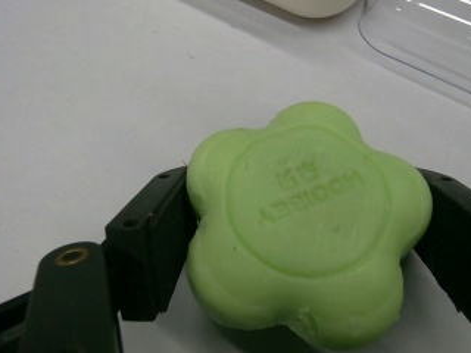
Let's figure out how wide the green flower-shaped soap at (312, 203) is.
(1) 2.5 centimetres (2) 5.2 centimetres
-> 2
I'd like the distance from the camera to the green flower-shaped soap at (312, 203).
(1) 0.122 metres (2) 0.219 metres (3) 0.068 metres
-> 3
